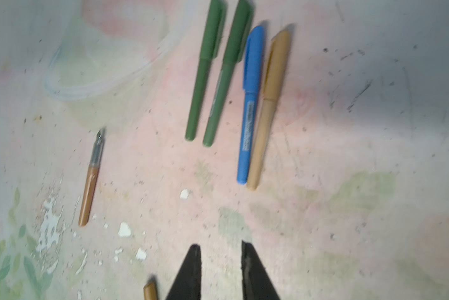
Operator: Under 0.5 metres from my fingertips to the bare golden-brown pen located at <98, 145>? Reply YES or NO.
Robot: YES
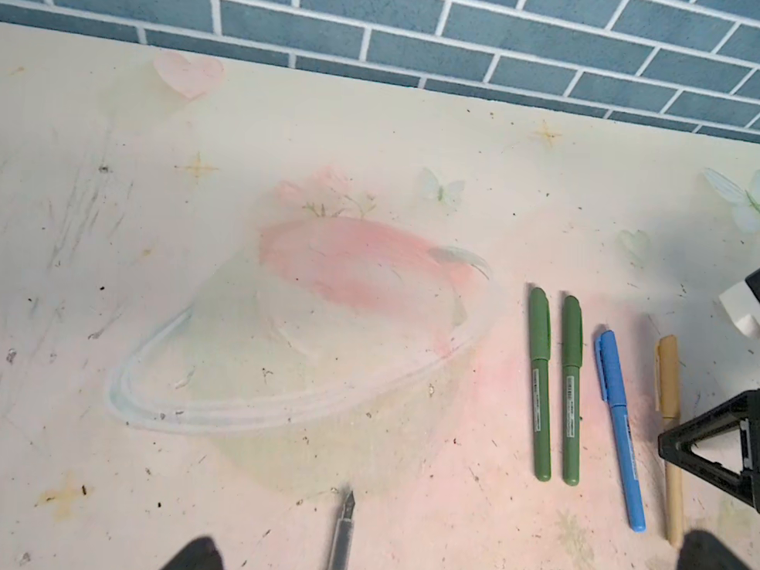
Operator: Under 0.7 metres from my fingertips to the green pen located at <536, 298>? Reply YES or NO.
Robot: YES
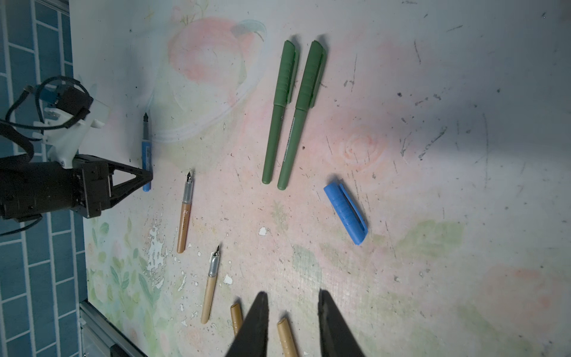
Operator: Under 0.05 metres from my fingertips to the blue pen cap? Reply YES or NO.
Robot: NO
